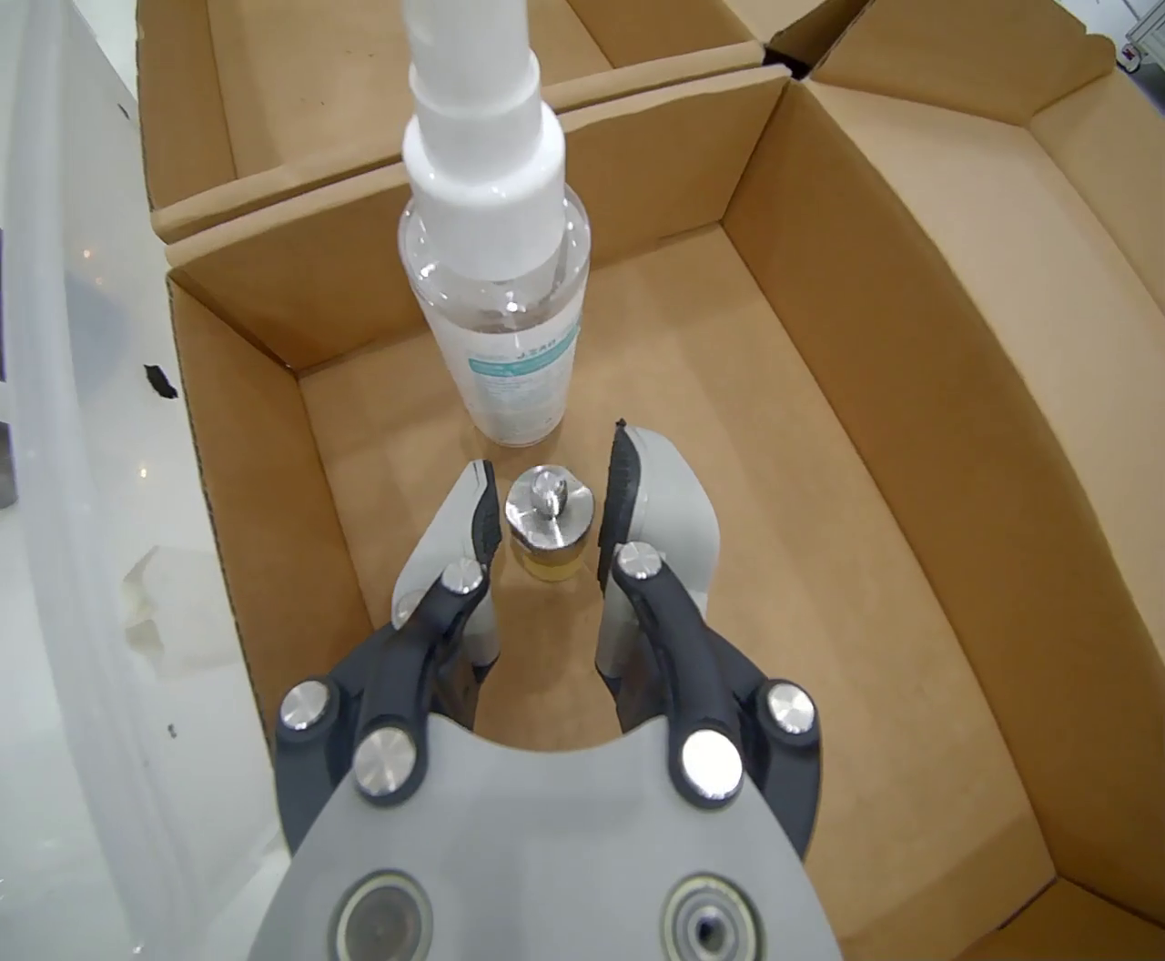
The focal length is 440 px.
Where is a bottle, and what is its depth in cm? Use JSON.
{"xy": [495, 231], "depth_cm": 7.0}
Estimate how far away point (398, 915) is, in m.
0.04
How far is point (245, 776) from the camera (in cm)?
14.9
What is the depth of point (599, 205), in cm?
16.1
